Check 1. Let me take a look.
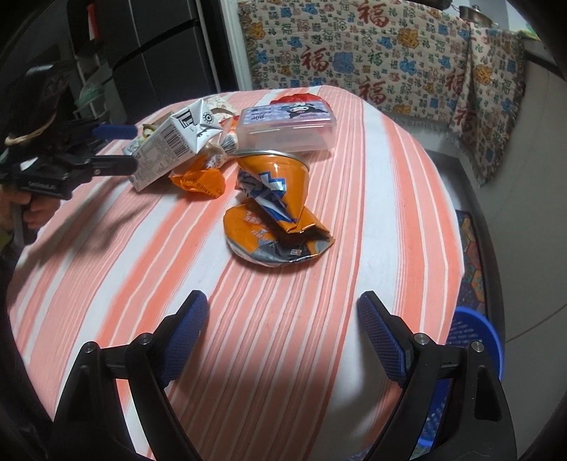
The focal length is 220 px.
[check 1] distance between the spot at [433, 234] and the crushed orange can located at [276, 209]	11.1 centimetres
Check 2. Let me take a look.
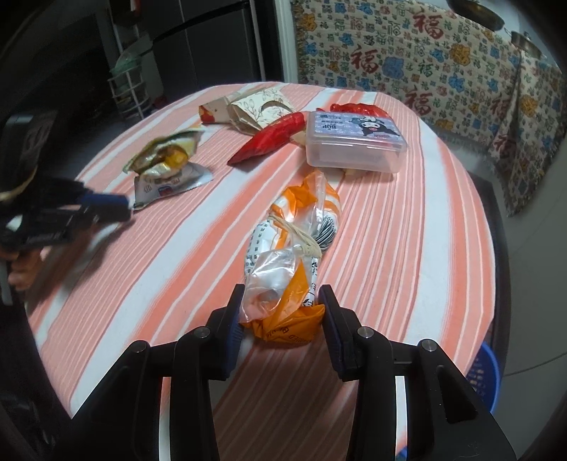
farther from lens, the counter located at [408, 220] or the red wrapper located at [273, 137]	the red wrapper
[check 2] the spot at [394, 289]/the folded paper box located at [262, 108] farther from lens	the folded paper box located at [262, 108]
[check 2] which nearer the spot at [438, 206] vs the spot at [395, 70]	the spot at [438, 206]
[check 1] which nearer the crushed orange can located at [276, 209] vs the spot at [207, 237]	the crushed orange can located at [276, 209]
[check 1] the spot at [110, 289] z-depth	13.5 centimetres
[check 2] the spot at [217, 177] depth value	20.9 centimetres
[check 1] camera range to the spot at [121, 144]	35.3 centimetres
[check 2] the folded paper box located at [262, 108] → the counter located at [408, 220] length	21.6 centimetres
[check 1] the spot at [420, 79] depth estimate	56.7 centimetres
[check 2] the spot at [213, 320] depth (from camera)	8.7 centimetres
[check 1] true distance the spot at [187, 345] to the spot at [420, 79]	102.9 centimetres
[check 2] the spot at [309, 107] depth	29.8 centimetres
